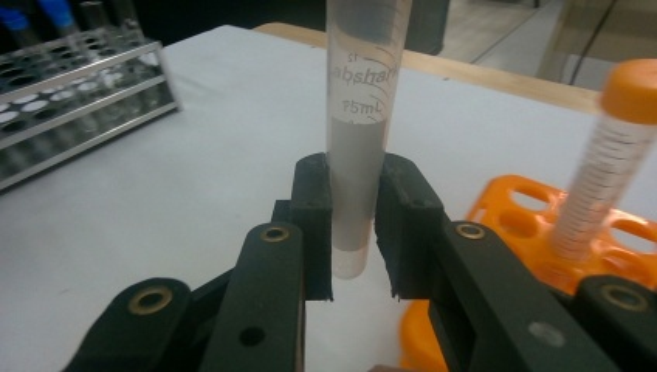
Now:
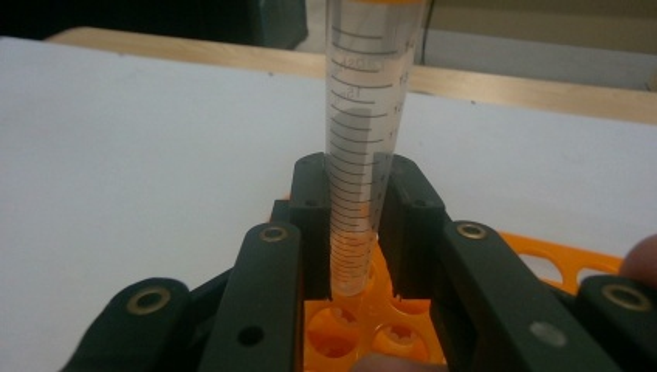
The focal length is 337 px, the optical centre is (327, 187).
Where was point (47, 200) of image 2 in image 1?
[271, 149]
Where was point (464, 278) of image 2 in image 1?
on the gripper
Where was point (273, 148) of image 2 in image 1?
[451, 142]
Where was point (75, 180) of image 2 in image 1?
[289, 138]
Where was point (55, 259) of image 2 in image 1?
[282, 191]
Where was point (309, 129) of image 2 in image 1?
[484, 132]
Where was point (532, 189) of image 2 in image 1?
out of view
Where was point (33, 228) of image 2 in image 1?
[264, 166]
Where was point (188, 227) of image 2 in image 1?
hidden
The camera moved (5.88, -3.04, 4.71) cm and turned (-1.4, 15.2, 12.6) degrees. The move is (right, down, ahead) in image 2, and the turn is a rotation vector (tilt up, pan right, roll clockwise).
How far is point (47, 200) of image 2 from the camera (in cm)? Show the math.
Same point in image 1: (271, 149)
Lens distortion: small
Corrected for the turn = (271, 149) rotated by (1.4, -15.2, -12.6) degrees = (164, 162)
Disparity in x = 164 − 47 = 117 px
Pixels from centre = 164 − 327 = -163 px
Depth = (focal length × move right − pixels from centre × move ahead) / disparity = (337 × 5.88 − (-163) × 4.71) / 117 = (1981.56 − (-767.73)) / 117 = 2749.29 / 117 = 23.5 cm
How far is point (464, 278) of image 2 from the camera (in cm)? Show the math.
Same point in image 1: it moves with the camera, so can't triangulate
Depth ≈ 6.3 cm
